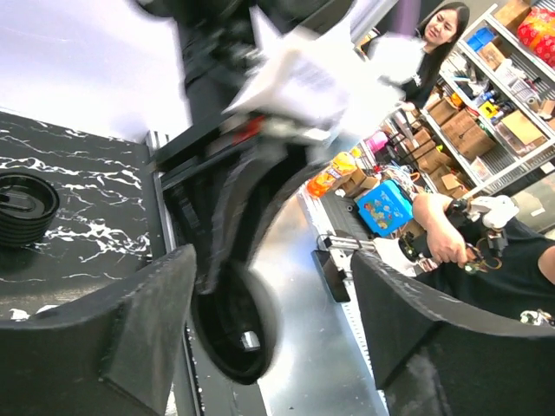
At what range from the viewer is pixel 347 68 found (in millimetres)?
137

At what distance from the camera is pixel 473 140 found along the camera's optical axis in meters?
3.48

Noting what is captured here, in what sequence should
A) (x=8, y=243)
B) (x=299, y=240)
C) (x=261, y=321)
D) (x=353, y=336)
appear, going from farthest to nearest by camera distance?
(x=299, y=240), (x=353, y=336), (x=8, y=243), (x=261, y=321)

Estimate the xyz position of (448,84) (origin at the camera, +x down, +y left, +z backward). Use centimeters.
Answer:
(-145.5, -195.1, -384.7)

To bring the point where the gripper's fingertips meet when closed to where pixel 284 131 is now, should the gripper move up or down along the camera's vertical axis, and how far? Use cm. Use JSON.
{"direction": "up", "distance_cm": 6.3}

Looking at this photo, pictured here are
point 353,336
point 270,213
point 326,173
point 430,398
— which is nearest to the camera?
point 430,398

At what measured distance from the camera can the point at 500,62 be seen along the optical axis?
3433mm

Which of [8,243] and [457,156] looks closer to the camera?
[8,243]

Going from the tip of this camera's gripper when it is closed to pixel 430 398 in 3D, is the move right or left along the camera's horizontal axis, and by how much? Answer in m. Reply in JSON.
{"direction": "right", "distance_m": 0.035}

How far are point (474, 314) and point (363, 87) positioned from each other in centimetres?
10.2

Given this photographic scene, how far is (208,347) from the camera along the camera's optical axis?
9.88 inches

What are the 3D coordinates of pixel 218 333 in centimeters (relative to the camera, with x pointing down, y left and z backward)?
(9.2, 4.6, -25.3)

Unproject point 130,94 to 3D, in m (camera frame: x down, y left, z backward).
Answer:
(-0.258, 0.329, -0.745)

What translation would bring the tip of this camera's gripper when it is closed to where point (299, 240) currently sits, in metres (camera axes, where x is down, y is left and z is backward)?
(0.065, -0.061, -0.821)

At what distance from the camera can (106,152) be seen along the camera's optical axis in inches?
28.34

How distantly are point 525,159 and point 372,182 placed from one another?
146.9cm

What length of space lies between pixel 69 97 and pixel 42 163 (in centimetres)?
17.5

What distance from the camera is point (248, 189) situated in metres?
0.20

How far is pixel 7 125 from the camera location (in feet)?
2.00

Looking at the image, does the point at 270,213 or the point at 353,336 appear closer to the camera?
the point at 270,213

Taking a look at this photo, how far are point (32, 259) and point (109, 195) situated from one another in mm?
190

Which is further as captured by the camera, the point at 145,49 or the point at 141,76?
the point at 141,76

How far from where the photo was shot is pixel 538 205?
3.26 m

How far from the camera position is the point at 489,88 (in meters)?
3.55

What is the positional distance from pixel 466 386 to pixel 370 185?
10.650 ft

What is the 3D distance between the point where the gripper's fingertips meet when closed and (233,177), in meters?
0.06

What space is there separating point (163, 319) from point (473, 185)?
397.0 cm
